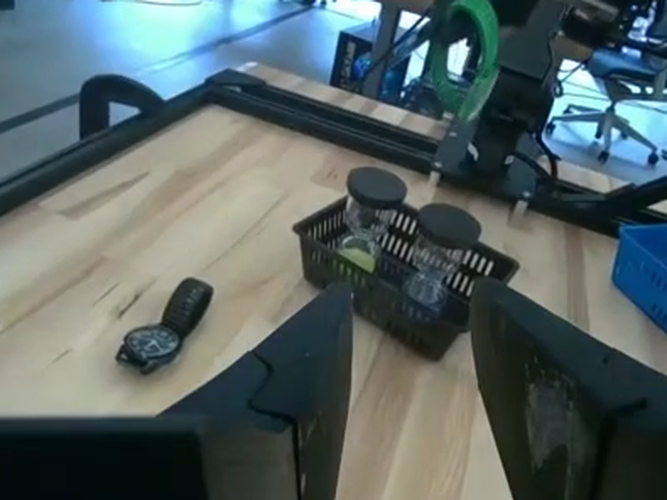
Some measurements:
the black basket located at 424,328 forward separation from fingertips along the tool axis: 24.4 cm.
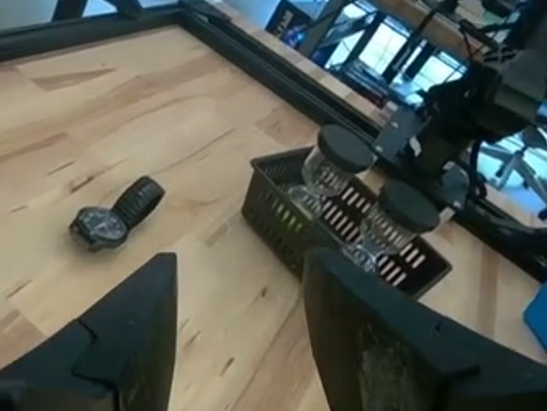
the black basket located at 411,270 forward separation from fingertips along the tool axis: 29.6 cm.
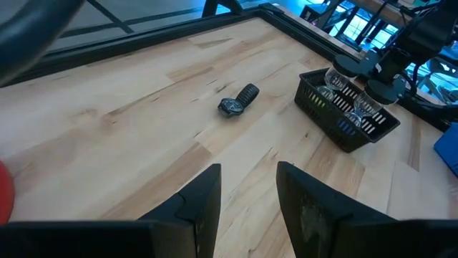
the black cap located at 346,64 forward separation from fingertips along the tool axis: 26.9 cm.
